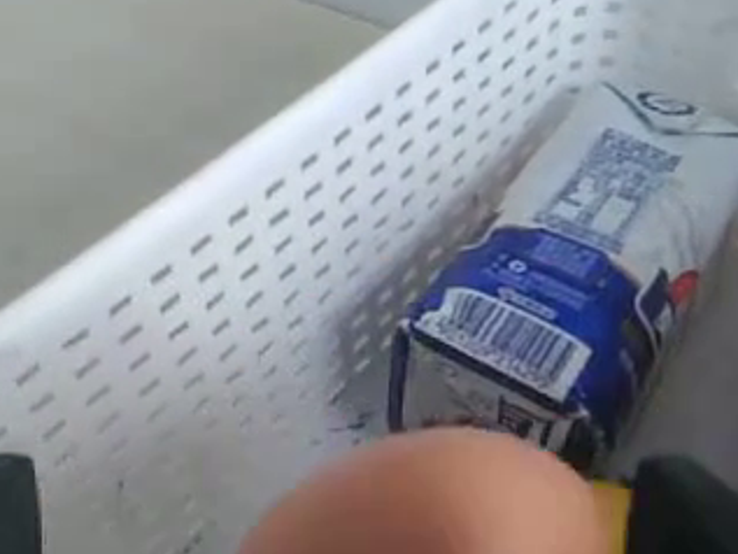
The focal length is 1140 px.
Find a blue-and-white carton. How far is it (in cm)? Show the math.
Location: (569, 289)
Endpoints: (484, 235), (672, 334)
Size in pixels = sqrt((672 - 484)^2 + (334 - 235)^2) = 212 px
Actual size ≈ 4.4 cm
Distance from the camera = focal length * actual size / size in pixels = 1140 * 4.4 / 212 = 23.7 cm
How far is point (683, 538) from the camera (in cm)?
10.2
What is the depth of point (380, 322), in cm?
27.3
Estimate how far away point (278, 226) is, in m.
0.225
